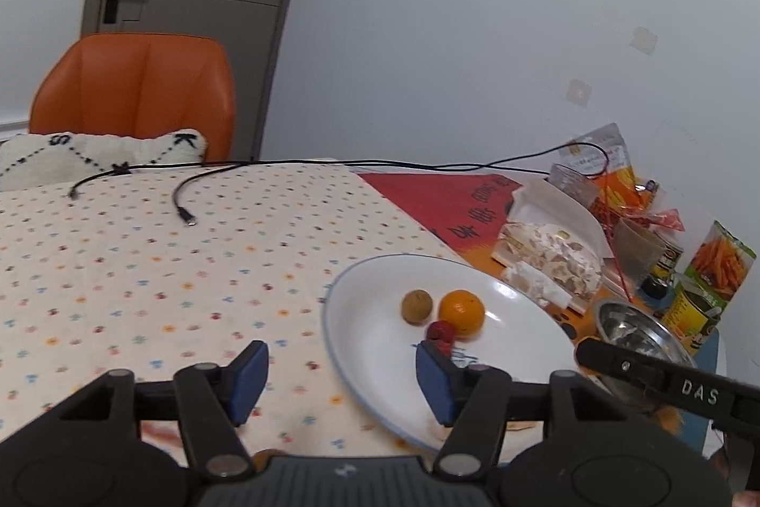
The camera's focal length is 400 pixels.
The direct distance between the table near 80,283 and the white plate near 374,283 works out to 0.239 metres.
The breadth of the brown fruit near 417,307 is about 0.025 metres.
